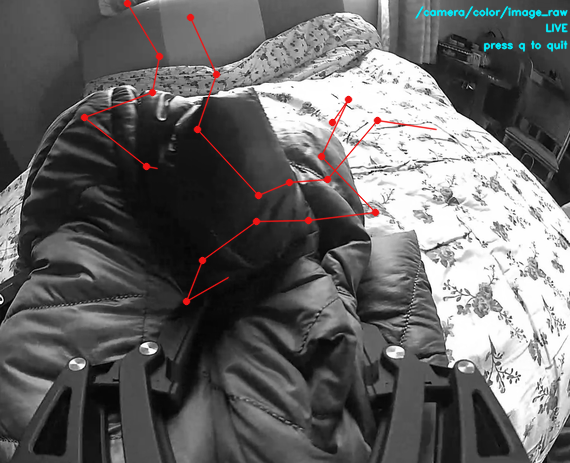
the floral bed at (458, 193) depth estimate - 8.6 in.
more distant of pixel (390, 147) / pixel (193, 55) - Pixel (193, 55).
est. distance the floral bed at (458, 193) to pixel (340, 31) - 36.9 in.
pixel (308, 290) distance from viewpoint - 3.8 in.
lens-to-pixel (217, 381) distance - 3.1 in.
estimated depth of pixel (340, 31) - 30.5 in.
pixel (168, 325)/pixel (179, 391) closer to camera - Pixel (179, 391).
